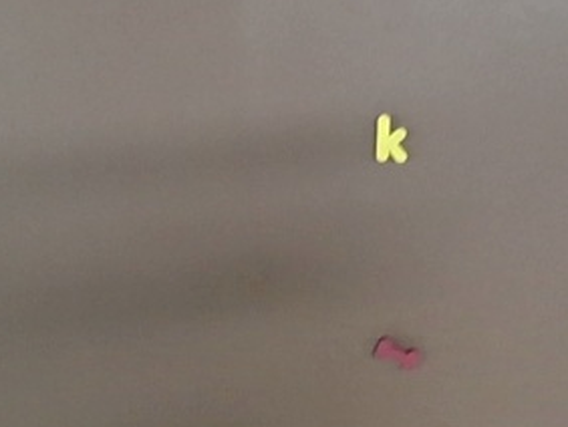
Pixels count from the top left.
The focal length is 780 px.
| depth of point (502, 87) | 54.0 cm |
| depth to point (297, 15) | 54.8 cm |
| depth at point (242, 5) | 55.1 cm |
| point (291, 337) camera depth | 60.3 cm |
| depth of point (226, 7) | 55.3 cm |
